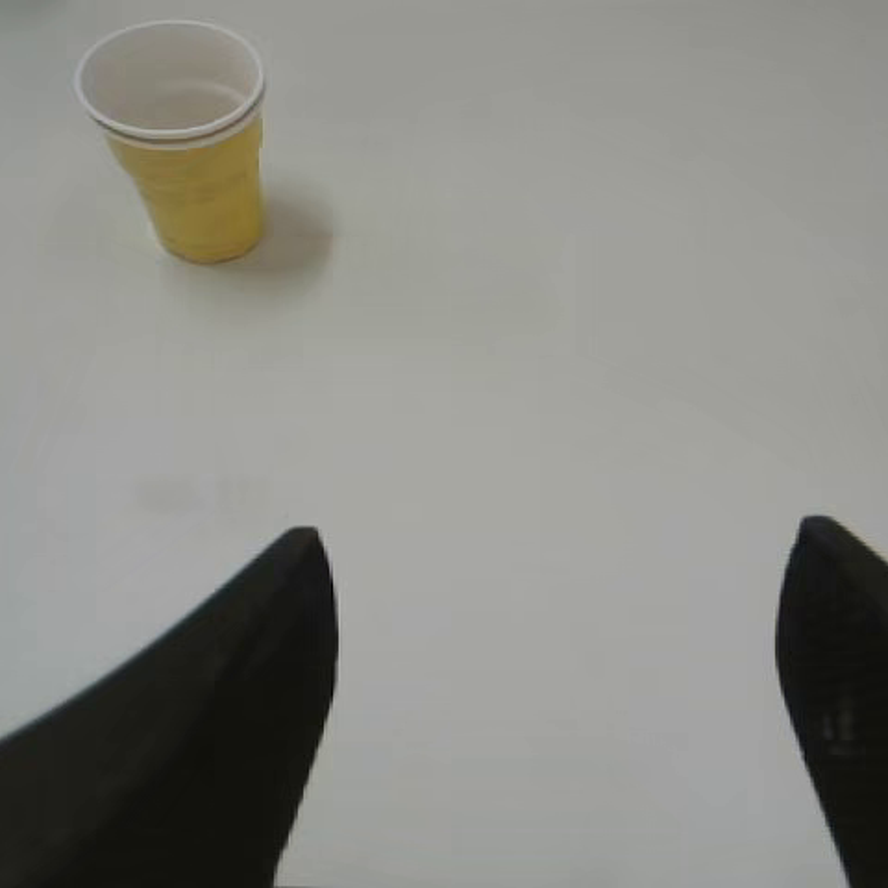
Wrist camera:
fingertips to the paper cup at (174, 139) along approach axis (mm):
262
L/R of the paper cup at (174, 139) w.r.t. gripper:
left
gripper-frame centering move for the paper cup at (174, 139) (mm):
left: 143 / up: 23
